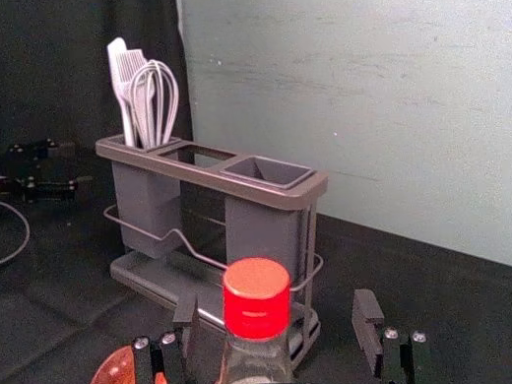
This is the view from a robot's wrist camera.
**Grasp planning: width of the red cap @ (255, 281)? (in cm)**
2.7 cm.

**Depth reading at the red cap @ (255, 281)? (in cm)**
16.4 cm.

